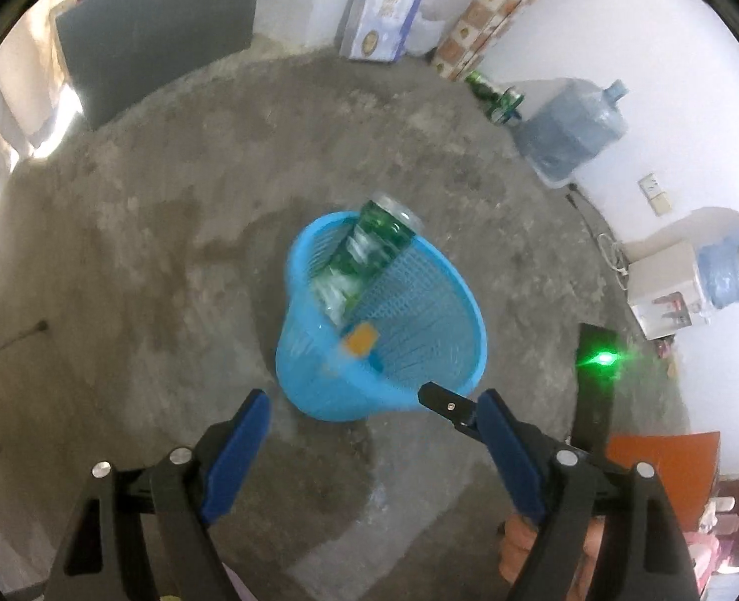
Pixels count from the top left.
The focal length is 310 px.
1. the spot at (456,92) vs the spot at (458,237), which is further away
the spot at (456,92)
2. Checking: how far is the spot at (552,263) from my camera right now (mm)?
574 millimetres
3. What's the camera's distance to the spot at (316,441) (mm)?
269 millimetres
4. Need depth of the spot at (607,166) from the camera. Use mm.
776 millimetres
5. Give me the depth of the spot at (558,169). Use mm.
761 millimetres
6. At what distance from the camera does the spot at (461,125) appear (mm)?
665 millimetres
